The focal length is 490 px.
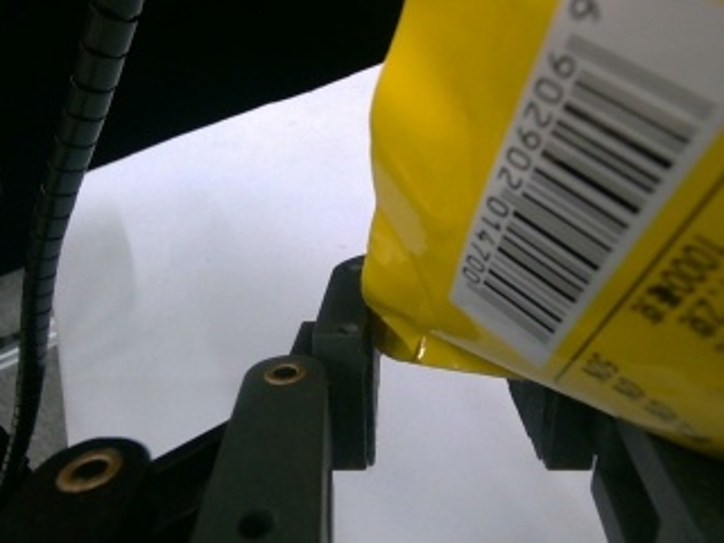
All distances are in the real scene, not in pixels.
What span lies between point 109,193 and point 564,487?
33.7 centimetres

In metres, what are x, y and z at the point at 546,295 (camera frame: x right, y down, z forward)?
(0.022, 0.003, 0.057)

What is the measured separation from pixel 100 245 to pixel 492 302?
1.036 ft

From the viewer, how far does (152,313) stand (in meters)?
0.279

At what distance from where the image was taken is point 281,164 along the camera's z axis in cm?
35.0

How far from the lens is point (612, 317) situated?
0.052 metres

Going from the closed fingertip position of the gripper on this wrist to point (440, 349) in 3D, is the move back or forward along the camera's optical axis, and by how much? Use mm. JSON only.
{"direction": "back", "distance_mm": 30}

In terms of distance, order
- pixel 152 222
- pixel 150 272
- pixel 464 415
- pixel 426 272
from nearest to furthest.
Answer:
pixel 426 272
pixel 464 415
pixel 150 272
pixel 152 222

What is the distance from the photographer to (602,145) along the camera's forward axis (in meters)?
0.045

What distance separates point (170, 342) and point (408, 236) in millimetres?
222

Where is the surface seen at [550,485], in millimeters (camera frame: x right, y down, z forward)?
(73, 83, 184)

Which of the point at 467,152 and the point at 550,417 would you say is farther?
the point at 550,417

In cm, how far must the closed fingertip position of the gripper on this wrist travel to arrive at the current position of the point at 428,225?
4.8

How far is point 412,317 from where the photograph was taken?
3.11 inches

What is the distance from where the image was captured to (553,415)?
3.23 inches

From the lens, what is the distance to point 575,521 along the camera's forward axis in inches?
6.86

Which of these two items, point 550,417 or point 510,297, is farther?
point 550,417

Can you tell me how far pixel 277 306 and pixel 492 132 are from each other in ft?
0.736

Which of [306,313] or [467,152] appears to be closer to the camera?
[467,152]

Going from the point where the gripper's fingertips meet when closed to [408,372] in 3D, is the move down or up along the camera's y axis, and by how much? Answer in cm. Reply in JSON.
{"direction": "down", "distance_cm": 4.0}

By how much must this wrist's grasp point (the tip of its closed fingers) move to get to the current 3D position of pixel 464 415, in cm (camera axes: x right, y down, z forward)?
(2.7, 5.6, 9.8)

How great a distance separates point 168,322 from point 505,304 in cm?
24.3

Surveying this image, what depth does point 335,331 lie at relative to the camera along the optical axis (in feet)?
0.266

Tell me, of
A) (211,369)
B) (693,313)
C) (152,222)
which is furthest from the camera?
(152,222)

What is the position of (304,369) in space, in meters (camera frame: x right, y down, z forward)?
(-0.008, 0.015, 0.075)

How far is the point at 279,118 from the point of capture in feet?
1.274

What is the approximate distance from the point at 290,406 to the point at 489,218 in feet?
0.118
